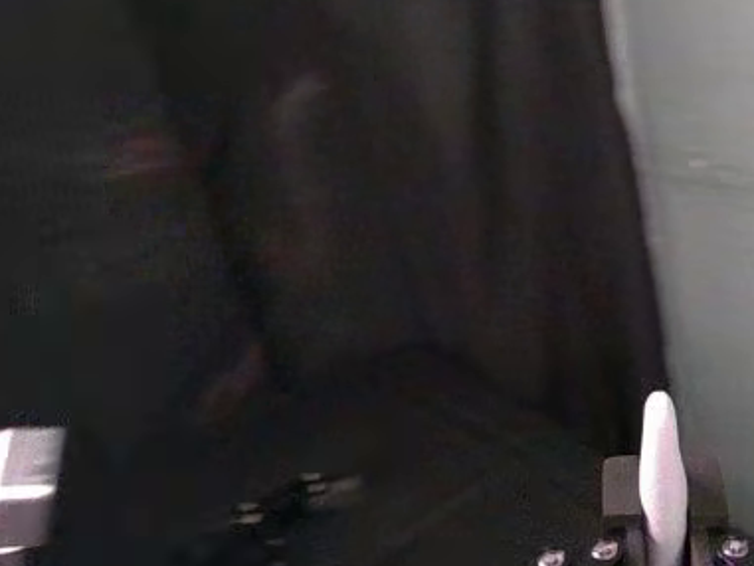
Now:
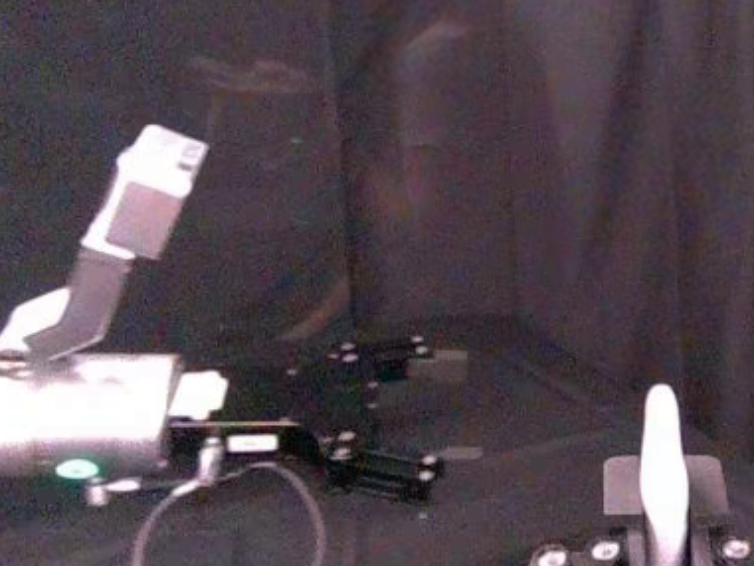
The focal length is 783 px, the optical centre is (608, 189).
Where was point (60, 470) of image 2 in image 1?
out of view
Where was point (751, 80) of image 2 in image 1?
[604, 79]
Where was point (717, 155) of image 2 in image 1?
[586, 154]
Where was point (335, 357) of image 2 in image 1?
[236, 521]
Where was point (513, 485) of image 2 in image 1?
[435, 549]
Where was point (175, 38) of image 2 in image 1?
[19, 175]
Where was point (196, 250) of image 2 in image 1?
[102, 361]
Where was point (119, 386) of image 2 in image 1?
out of view
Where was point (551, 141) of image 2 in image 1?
[425, 174]
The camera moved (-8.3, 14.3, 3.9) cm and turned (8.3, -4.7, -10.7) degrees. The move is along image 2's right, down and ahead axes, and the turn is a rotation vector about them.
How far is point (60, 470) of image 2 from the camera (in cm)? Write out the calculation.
Match in image 1: out of view, so can't triangulate
Depth ≈ 35.9 cm
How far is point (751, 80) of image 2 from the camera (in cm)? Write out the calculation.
Match in image 1: (604, 79)
Lens distortion: small
Without the rotation = (604, 79) rotated by (-8.3, 4.7, 10.7) degrees = (678, 199)
Shift in y = 199 - 80 = 119 px
Pixels from centre = 199 - 189 = 10 px
Depth = (focal length * move down - pixels from centre * move ahead) / shift = (783 * 14.3 - 10 * 3.9) / 119 = (11196.9 - 39) / 119 = 11157.9 / 119 = 93.8 cm
